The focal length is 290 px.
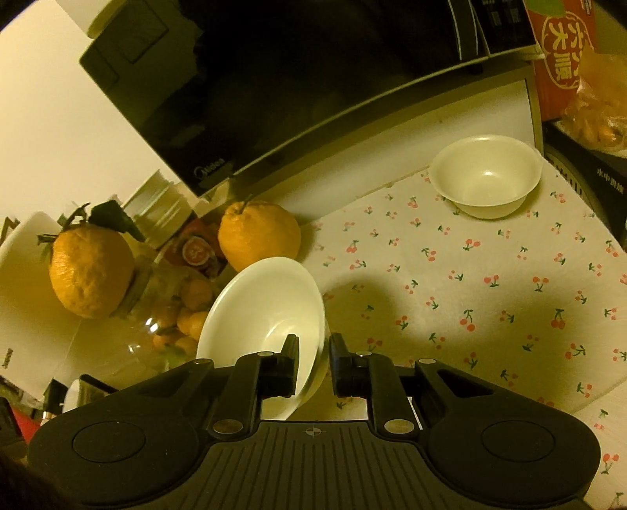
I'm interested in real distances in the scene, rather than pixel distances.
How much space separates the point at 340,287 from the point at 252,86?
216mm

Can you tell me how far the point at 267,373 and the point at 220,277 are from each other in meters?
0.310

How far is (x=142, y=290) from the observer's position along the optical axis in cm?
26.7

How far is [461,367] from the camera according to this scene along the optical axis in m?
0.185

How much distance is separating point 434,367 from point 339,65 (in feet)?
0.842

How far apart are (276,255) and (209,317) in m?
0.138

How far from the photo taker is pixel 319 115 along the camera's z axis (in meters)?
0.259

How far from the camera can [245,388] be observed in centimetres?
7.3

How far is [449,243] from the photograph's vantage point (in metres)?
0.254

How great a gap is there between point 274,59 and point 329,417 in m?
0.310

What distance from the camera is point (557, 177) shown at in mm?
216

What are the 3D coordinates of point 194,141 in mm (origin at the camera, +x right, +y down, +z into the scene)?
(-126, -135, 268)

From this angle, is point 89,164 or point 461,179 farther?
point 89,164

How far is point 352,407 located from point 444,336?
0.296 feet

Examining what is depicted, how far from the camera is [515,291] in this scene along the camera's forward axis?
193mm

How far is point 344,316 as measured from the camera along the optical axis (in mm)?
268

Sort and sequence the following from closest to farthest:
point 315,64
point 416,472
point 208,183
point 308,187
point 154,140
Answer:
point 416,472
point 315,64
point 154,140
point 208,183
point 308,187

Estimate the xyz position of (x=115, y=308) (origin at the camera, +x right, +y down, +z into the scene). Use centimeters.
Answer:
(-20.1, 3.8, 24.5)

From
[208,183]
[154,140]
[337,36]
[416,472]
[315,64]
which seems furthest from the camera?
[208,183]

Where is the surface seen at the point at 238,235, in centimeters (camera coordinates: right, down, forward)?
(-8.1, -3.8, 30.0)

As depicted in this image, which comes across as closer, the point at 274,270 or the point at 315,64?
the point at 274,270

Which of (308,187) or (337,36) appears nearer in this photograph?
(337,36)

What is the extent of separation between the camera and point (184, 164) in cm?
28.5
